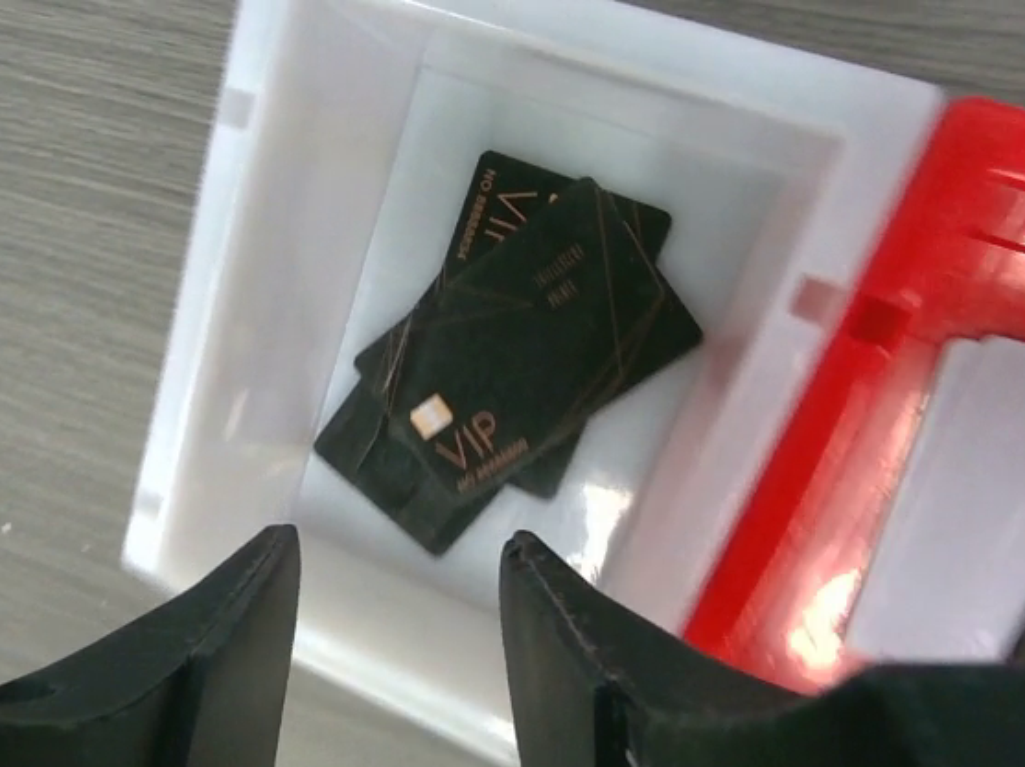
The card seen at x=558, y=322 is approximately five centimetres in width.
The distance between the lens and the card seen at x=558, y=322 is twenty-one centimetres.
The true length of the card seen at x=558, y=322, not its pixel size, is nine centimetres.
